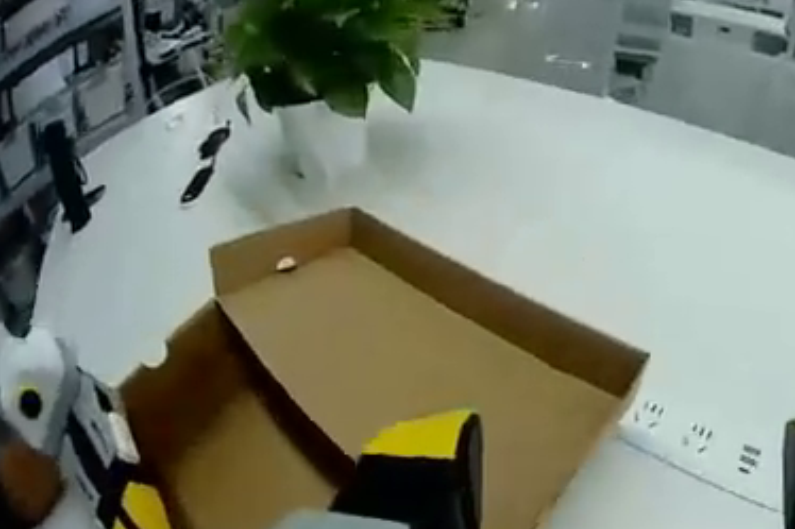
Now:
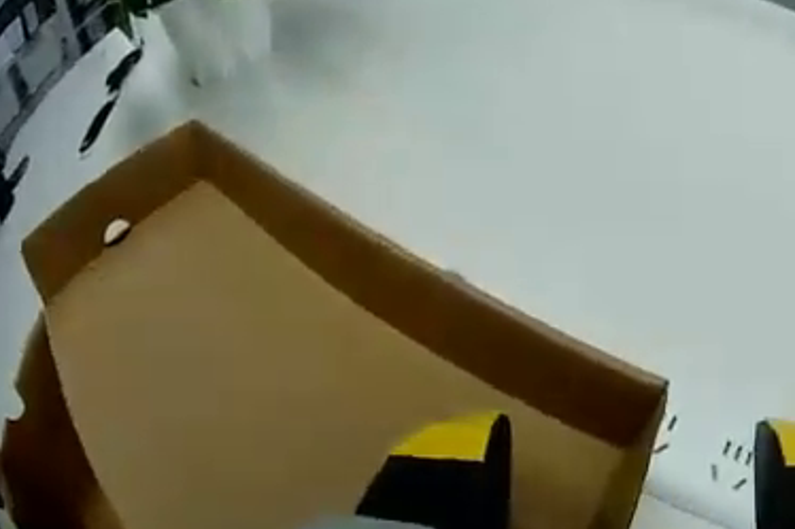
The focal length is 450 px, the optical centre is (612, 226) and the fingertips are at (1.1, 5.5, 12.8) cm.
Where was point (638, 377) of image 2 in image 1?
[634, 351]
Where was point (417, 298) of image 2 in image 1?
[517, 314]
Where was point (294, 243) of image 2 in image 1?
[426, 286]
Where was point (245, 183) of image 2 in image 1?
[390, 252]
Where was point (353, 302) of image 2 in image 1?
[465, 318]
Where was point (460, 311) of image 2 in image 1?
[543, 321]
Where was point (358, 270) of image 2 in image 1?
[476, 300]
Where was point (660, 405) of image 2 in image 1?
[642, 369]
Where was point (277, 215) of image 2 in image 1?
[417, 273]
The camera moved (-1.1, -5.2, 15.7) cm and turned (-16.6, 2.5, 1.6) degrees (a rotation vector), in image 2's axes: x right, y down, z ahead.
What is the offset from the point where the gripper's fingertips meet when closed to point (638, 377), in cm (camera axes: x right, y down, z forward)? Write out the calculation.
Same point in image 1: (634, 351)
Lens distortion: small
Corrected for the turn = (634, 351) rotated by (16.6, -2.5, -1.6) degrees = (615, 217)
Parallax in y = 217 - 377 = -160 px
Pixels from centre = 217 - 226 = -9 px
Depth = (focal length * move down - pixels from centre * move ahead) / parallax = (450 * (-5.2) - (-9) * 15.7) / (-160) = (-2340 - (-141.3)) / (-160) = -2198.7 / (-160) = 13.7 cm
Right of the camera: about 0.8 cm
Down from the camera: about 4.8 cm
From the fingertips = (right, down, depth) - fingertips = (0.8, 4.8, 13.7) - (1.1, 5.5, 12.8) = (-0.3, -0.7, 0.9) cm
Would the fingertips close on that exact spot? maybe
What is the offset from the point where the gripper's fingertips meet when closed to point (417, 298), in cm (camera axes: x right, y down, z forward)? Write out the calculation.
Same point in image 1: (517, 314)
Lens distortion: large, but it has little effect on this depth
Corrected for the turn = (517, 314) rotated by (16.6, -2.5, -1.6) degrees = (498, 185)
Parallax in y = 185 - 298 = -113 px
Pixels from centre = 185 - 226 = -41 px
Depth = (focal length * move down - pixels from centre * move ahead) / parallax = (450 * (-5.2) - (-41) * 15.7) / (-113) = (-2340 - (-643.7)) / (-113) = -1696.3 / (-113) = 15.0 cm
Right of the camera: about -7.0 cm
Down from the camera: about 2.6 cm
From the fingertips = (right, down, depth) - fingertips = (-7.0, 2.6, 15.0) - (1.1, 5.5, 12.8) = (-8.1, -2.9, 2.2) cm
Would the fingertips close on that exact spot? no
